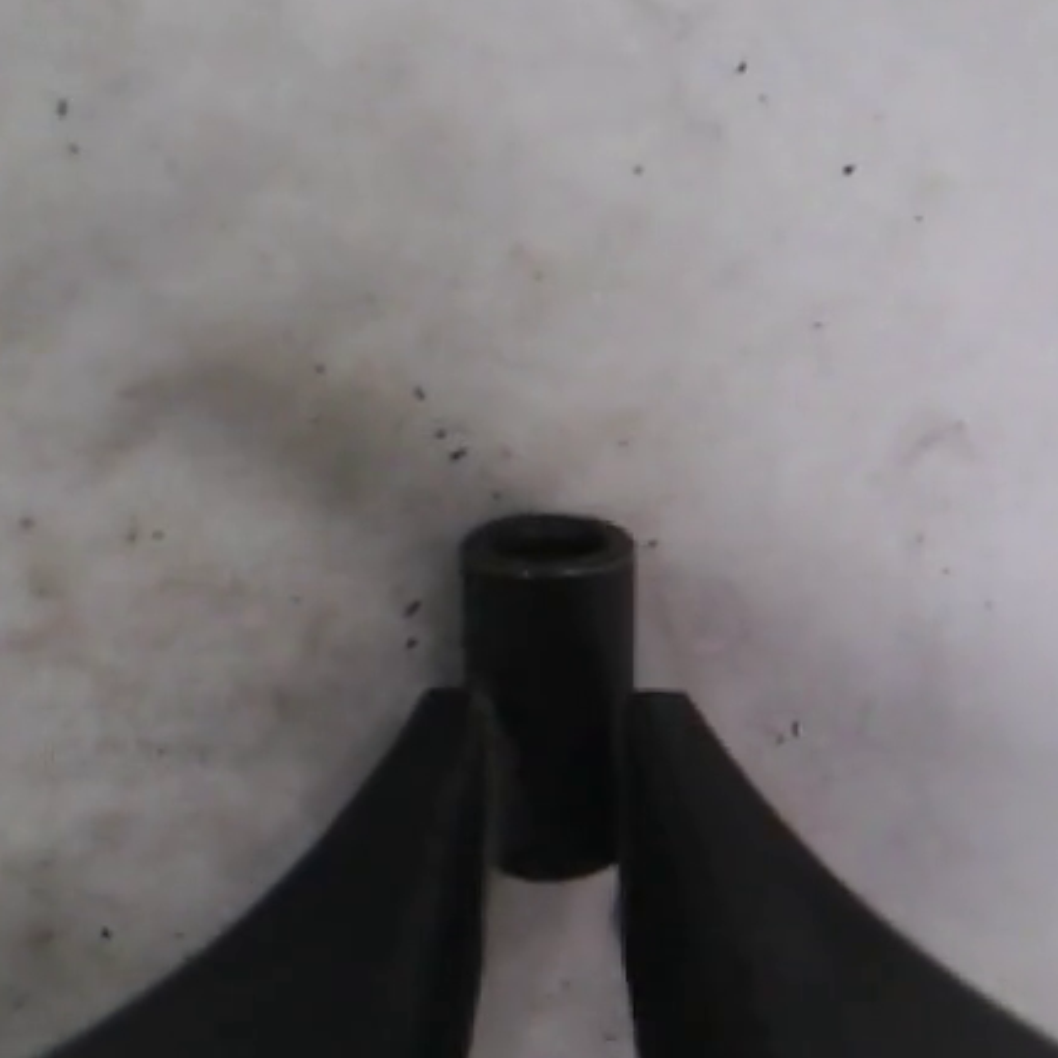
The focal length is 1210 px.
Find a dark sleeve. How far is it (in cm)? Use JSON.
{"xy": [551, 641], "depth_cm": 11.5}
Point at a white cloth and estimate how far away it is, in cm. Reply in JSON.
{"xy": [921, 271], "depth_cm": 15.0}
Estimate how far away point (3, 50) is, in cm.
10.2
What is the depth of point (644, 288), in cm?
13.3
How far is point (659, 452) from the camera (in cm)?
13.8
